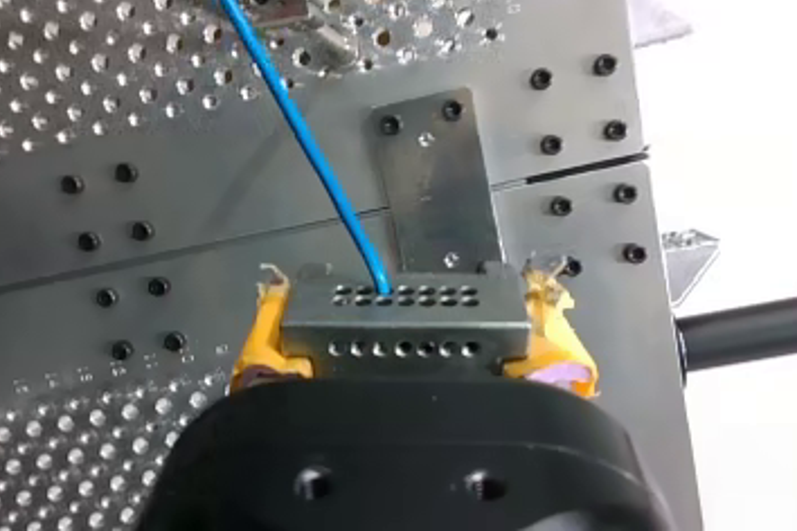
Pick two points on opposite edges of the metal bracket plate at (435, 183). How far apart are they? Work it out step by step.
Physical size ≈ 5.2 cm
Edges: (384, 196), (488, 176)
Size in pixels = √((488 - 384)² + (196 - 176)²) = 106 px
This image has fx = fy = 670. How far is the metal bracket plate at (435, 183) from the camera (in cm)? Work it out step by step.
Depth = focal length × physical size / size in pixels = 670 × 5.2 / 106 = 32.9 cm
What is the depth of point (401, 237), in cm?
33.9
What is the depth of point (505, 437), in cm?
8.1
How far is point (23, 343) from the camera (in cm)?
37.5
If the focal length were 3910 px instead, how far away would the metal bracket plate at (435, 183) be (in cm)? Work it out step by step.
Depth = focal length × physical size / size in pixels = 3910 × 5.2 / 106 = 191.8 cm
